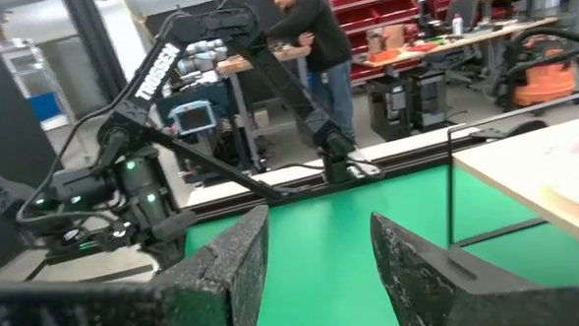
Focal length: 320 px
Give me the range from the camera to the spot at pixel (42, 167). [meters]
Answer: Estimated at 2.639 m.
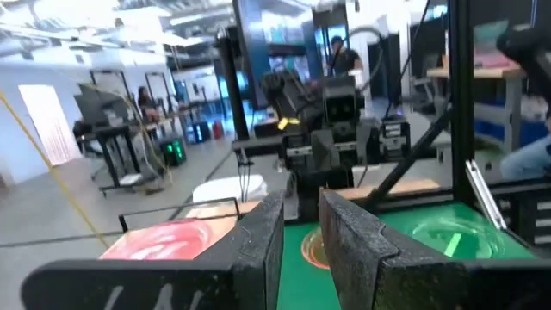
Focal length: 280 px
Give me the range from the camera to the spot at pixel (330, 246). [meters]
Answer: Estimated at 0.093 m.
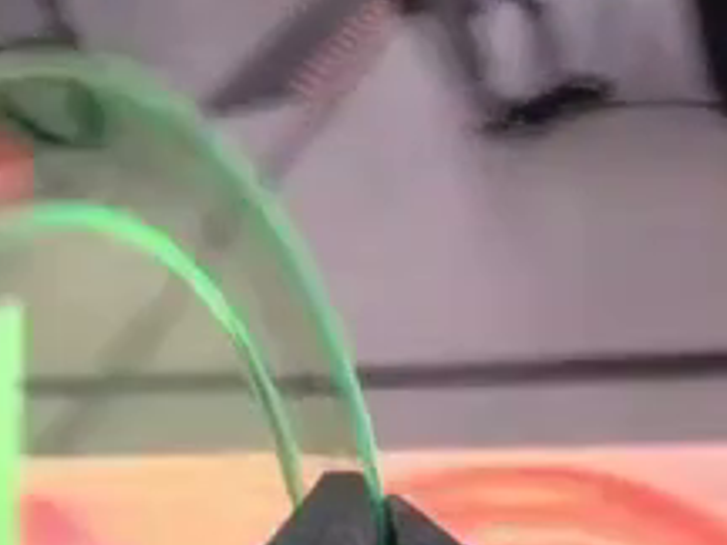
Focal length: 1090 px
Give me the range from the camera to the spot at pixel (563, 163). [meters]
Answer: Estimated at 2.357 m.
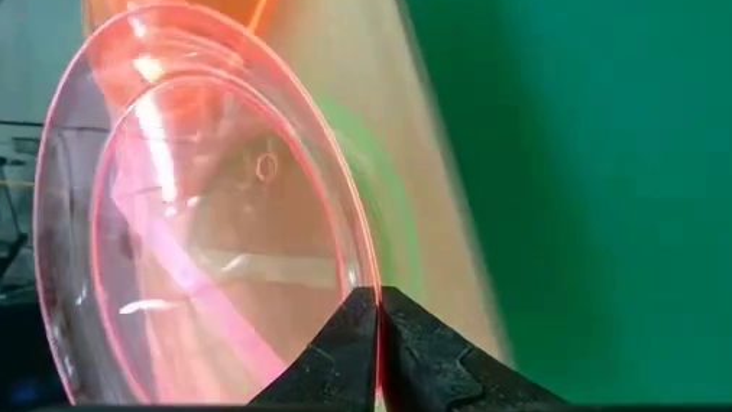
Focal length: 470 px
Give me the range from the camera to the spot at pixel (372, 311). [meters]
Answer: Estimated at 0.090 m.
